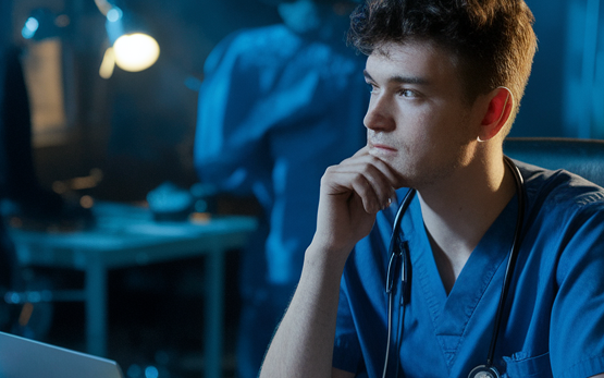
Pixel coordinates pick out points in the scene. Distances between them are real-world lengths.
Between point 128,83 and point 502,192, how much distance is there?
3.16 m

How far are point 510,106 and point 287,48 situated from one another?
2.36 meters

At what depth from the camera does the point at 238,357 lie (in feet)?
13.6

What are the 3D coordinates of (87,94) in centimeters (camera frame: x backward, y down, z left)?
(-471, -37, 84)

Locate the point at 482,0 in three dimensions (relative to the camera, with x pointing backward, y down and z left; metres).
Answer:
(-1.58, -0.25, -0.24)

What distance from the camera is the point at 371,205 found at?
1540 mm

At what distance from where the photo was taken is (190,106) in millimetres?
4526

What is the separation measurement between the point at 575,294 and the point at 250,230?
2568 millimetres

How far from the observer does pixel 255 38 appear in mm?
4080

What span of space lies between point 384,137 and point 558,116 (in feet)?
10.2

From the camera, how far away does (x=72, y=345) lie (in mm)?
4114

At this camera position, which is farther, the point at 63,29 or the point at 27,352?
the point at 63,29

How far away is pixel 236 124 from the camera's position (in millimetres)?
3895

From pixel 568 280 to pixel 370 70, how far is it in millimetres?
381

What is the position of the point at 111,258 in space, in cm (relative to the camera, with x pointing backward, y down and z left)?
(-359, 21, 58)

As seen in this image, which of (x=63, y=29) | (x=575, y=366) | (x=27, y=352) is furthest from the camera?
(x=63, y=29)

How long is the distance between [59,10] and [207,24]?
2.01 ft

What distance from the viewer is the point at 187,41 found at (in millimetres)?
4525

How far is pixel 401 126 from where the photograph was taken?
1559 mm

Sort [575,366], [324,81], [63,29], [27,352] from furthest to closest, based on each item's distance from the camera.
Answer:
1. [63,29]
2. [324,81]
3. [575,366]
4. [27,352]

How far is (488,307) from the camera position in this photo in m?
1.55

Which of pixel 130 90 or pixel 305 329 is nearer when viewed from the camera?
pixel 305 329
